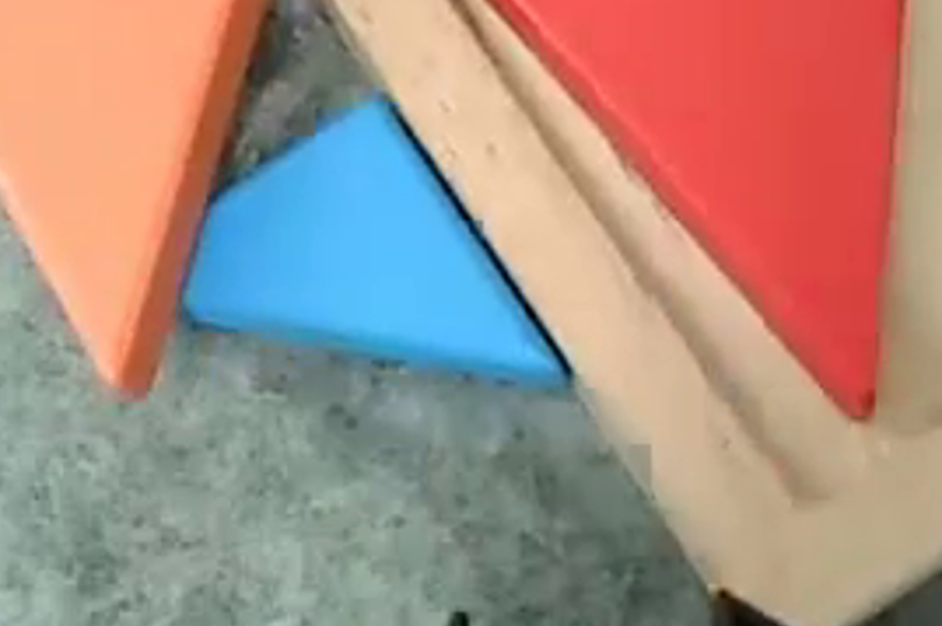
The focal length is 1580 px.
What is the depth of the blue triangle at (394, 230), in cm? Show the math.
True size ≈ 2.2 cm
Endpoints: (372, 355), (412, 134)
Apparent size = √((412 - 372)² + (355 - 134)²) = 225 px
Distance from the camera = focal length × true size / apparent size = 1580 × 2.2 / 225 = 15.4 cm
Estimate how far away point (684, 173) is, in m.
0.148
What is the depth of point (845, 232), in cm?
14.5
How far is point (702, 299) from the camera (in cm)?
15.6
